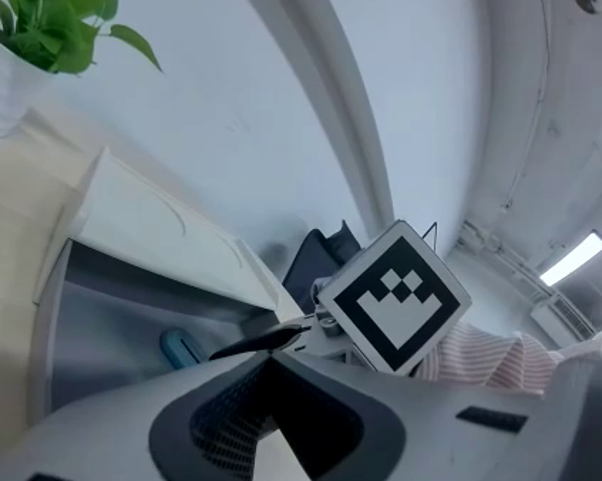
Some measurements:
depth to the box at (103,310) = 4.8in
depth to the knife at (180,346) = 6.0in
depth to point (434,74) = 36.1in
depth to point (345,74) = 28.6in
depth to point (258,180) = 34.3in
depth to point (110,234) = 4.2in
